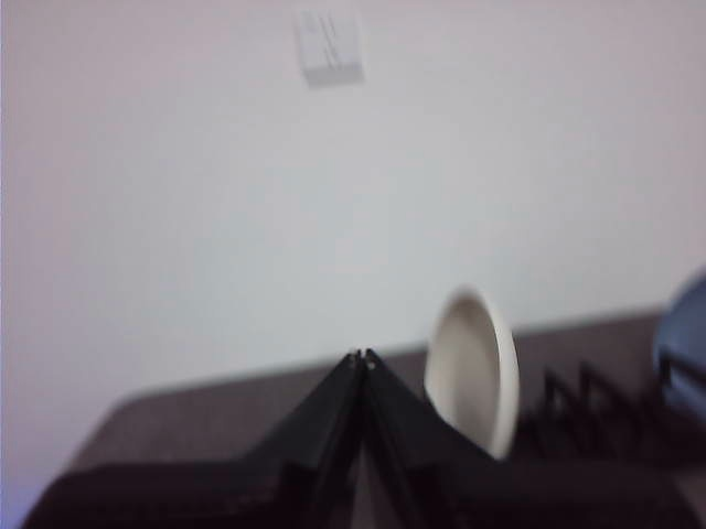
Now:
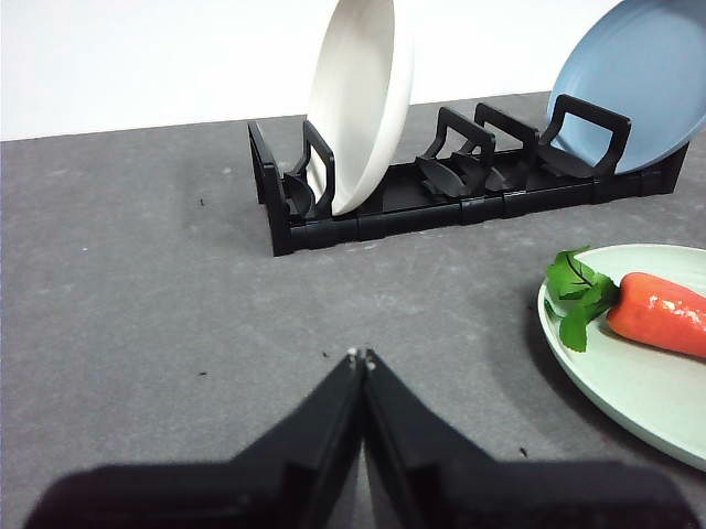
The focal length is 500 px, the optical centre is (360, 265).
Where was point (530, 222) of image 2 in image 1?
hidden
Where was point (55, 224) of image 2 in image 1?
hidden
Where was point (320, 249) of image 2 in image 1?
out of view
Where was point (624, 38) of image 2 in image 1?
out of view
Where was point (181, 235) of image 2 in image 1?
hidden
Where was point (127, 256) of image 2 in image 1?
out of view
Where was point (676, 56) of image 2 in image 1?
out of view
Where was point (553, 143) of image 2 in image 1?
[665, 396]
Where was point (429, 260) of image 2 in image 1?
out of view
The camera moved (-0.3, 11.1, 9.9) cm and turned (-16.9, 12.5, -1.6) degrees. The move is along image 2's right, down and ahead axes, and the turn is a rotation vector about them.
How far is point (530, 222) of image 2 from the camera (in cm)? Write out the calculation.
Same point in image 1: hidden, so can't triangulate
Estimated depth ≈ 45.7 cm
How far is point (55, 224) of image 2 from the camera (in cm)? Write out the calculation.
Same point in image 1: hidden, so can't triangulate
Estimated depth ≈ 45.9 cm
